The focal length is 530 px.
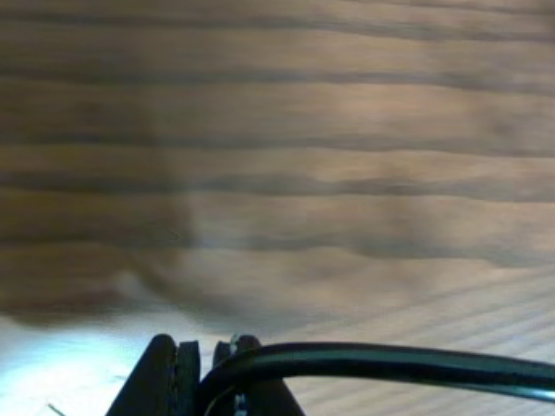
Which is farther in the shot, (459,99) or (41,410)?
(459,99)

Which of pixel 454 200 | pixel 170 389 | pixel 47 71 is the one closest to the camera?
pixel 170 389

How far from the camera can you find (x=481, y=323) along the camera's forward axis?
0.169 m

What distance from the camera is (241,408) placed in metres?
0.073

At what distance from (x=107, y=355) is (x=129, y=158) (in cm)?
4.4

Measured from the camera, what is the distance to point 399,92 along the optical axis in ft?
0.460

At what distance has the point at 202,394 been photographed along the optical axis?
81 millimetres

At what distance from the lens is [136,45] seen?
0.106 m

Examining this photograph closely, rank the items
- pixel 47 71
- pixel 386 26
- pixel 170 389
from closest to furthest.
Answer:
pixel 170 389
pixel 47 71
pixel 386 26

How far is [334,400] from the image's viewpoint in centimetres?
14.6

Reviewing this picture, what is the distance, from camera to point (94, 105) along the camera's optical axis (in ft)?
0.339

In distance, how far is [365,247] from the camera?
0.469 ft

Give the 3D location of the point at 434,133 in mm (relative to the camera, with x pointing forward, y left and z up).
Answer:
(148, -42, 21)

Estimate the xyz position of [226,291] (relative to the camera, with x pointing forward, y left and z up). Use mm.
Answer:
(125, 12, -20)

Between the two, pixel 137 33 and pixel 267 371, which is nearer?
pixel 267 371

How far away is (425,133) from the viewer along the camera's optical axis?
0.146m

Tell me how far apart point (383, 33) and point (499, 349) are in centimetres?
10.5

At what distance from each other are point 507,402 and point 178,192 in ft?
0.431

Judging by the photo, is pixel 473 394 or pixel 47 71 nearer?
pixel 47 71

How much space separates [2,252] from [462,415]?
0.142 m

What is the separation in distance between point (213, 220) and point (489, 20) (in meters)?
0.097

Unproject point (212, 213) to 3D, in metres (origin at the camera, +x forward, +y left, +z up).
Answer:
(0.120, 0.015, -0.001)
